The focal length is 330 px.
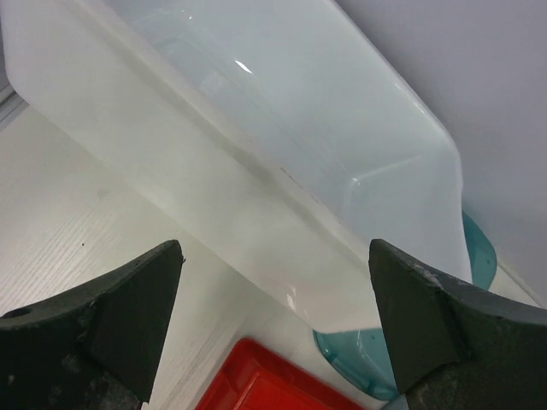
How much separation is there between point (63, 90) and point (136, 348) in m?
0.203

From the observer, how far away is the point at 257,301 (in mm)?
513

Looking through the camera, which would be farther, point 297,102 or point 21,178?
point 297,102

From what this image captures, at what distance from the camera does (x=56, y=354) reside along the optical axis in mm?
65

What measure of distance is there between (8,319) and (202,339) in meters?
0.449

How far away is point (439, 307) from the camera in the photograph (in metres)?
0.085

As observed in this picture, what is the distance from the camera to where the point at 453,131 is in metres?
0.492

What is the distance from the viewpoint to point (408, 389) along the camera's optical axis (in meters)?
0.106

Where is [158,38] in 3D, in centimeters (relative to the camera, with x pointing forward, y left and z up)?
(48.0, 17.5, 24.2)

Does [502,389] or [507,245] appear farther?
[507,245]

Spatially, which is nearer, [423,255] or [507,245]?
[423,255]

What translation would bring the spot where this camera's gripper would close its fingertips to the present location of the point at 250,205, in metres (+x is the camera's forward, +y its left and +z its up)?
(0.071, 0.016, 0.018)

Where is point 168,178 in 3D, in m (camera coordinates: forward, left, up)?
(0.238, 0.079, 0.019)

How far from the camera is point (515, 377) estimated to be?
6.1 cm

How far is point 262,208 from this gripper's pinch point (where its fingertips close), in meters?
0.070

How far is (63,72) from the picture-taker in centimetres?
21.2

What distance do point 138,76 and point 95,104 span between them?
0.057 metres

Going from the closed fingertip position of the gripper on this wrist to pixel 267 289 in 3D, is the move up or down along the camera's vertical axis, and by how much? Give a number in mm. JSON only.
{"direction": "down", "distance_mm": 57}

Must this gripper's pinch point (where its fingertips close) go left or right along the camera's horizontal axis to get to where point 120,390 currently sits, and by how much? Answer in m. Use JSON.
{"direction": "left", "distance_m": 0.041}

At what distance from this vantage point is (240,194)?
8.52 inches

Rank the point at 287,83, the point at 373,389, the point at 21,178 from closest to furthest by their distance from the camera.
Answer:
the point at 21,178 → the point at 287,83 → the point at 373,389

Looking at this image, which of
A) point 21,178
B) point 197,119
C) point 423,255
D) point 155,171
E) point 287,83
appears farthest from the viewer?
point 287,83

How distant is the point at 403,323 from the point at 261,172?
0.377 ft

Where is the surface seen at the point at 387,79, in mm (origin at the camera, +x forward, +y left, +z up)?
(420, -138, 158)

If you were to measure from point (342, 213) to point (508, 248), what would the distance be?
383 millimetres

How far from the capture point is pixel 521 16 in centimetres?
32.5

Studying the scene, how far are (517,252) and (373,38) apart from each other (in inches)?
19.96
